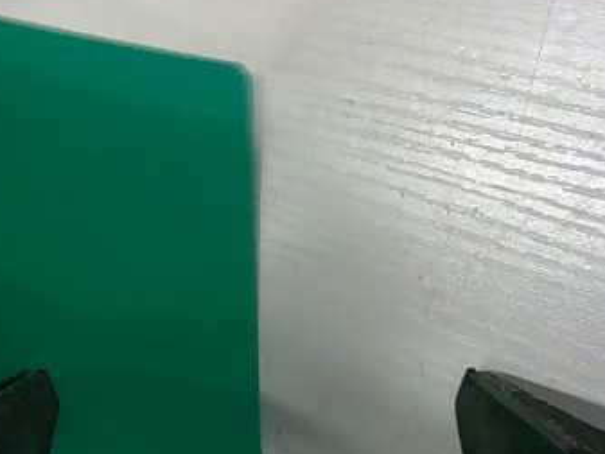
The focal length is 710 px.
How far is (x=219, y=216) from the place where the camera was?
17.1cm

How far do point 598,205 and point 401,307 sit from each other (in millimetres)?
43

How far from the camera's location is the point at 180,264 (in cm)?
16.8

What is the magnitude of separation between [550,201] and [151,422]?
0.324 feet

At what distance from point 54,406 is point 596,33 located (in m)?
0.127

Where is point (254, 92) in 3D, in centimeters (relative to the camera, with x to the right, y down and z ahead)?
(-1.2, -3.2, 17.1)

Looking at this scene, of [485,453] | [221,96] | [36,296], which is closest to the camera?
[485,453]

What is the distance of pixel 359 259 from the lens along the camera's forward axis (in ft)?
0.507

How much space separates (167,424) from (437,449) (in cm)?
6.2

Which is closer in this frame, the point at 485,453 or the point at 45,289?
the point at 485,453

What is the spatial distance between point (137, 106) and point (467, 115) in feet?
0.256

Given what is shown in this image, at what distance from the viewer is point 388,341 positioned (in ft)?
0.492

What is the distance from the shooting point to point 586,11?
133 millimetres

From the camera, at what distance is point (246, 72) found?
0.172m

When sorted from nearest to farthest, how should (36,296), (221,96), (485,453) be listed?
(485,453)
(36,296)
(221,96)

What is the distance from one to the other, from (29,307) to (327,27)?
0.297ft

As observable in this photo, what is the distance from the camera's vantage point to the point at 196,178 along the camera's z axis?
17.2 centimetres

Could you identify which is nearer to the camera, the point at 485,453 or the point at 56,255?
the point at 485,453

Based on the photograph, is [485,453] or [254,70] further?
[254,70]

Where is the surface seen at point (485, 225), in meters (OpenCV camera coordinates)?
(0.035, 0.000, 0.141)

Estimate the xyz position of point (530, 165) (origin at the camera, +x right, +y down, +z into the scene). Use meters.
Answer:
(0.042, -0.011, 0.137)

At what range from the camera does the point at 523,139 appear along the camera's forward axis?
0.452 feet

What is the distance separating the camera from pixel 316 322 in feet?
0.524
